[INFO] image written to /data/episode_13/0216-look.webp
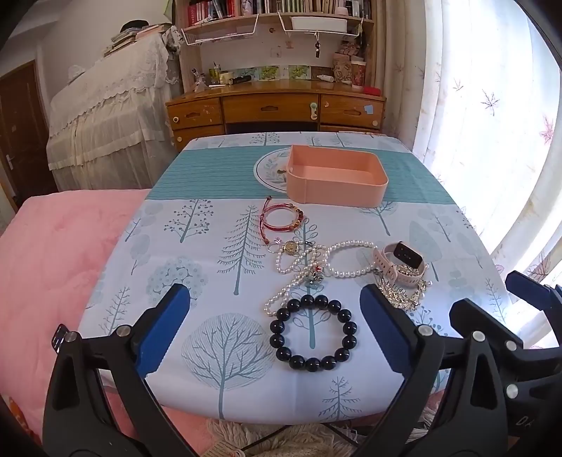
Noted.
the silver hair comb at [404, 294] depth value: 0.21 m.
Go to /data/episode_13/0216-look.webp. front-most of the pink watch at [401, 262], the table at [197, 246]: The pink watch.
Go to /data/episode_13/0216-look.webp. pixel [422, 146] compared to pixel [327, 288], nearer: Pixel [327, 288].
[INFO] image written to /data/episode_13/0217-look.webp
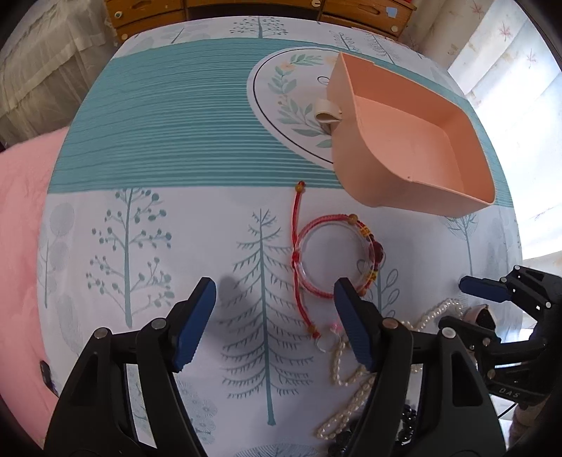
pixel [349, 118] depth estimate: 0.13 m.
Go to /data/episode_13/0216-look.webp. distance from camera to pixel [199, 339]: 0.20 m.
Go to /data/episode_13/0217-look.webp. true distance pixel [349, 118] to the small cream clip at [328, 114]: 0.02 m.
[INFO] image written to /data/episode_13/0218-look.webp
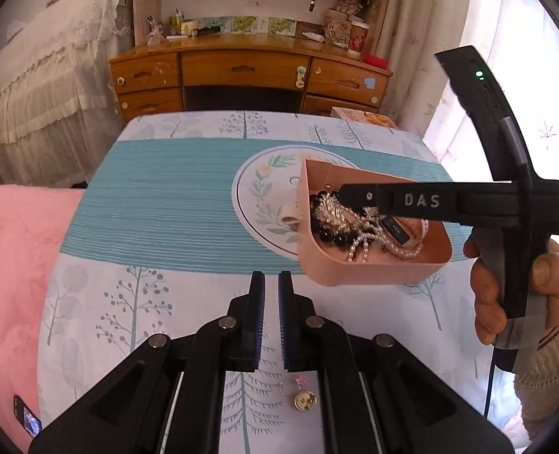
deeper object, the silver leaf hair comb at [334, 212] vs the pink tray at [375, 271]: The silver leaf hair comb.
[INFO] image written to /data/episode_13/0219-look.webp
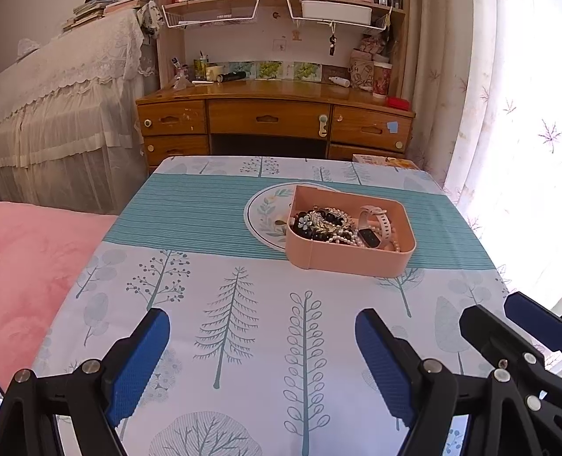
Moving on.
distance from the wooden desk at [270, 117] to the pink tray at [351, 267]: 0.83 m.
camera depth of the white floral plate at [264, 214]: 0.44 m.
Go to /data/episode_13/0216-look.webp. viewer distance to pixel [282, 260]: 0.27 m.
